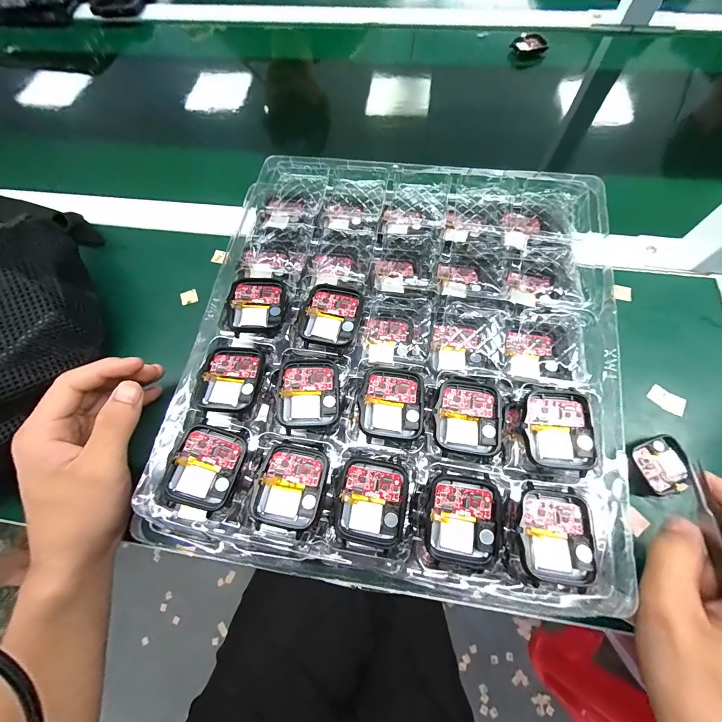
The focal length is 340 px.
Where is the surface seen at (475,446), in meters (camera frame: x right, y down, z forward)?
(0.066, 0.049, 0.195)

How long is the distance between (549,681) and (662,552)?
87.8 cm

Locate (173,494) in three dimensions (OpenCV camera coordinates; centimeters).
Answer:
(-10.5, 7.5, 18.8)

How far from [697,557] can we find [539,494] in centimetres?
9.5

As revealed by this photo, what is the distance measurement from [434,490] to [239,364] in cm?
14.0

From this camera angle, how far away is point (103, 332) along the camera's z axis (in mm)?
298

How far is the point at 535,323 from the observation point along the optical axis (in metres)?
0.223

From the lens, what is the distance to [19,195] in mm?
400

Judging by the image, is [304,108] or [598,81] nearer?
[598,81]

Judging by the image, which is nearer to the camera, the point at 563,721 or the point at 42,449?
the point at 42,449

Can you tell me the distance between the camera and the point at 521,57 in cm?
48.5

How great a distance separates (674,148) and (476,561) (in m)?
1.321

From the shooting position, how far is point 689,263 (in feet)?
1.047

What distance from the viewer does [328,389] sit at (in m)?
0.209

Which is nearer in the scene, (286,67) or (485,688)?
(485,688)

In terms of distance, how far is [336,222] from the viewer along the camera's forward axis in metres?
0.272

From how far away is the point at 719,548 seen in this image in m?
0.192

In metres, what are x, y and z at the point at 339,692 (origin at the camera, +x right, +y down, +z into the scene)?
(-0.021, 0.311, 0.316)

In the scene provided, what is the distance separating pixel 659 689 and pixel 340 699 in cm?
26.8

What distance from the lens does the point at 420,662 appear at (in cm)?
31.7

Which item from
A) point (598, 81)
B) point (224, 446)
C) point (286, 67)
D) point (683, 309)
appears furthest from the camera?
point (286, 67)

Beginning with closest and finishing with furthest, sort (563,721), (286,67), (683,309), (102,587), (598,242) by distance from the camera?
(102,587) < (683,309) < (598,242) < (563,721) < (286,67)

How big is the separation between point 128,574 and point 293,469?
894 mm
